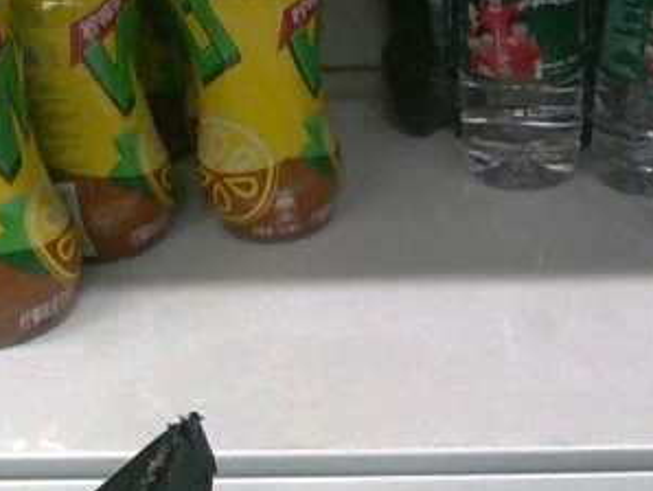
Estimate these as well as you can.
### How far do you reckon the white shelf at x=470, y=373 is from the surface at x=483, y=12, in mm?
184 mm

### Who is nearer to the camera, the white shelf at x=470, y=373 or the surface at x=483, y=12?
the white shelf at x=470, y=373

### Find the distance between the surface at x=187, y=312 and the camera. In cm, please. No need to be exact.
39 cm

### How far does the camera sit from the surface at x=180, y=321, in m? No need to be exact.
0.38 m

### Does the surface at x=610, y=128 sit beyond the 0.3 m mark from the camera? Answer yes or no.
yes

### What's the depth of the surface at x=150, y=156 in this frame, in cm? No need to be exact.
42 cm

